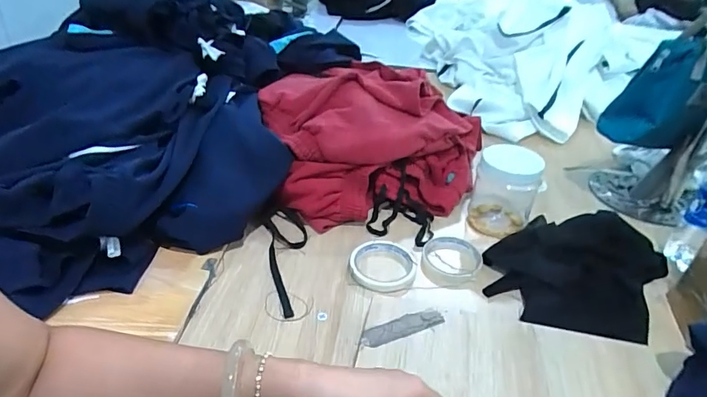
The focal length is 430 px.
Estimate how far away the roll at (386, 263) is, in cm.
63.0
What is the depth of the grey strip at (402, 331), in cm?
49.4
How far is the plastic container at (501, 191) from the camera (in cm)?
70.1
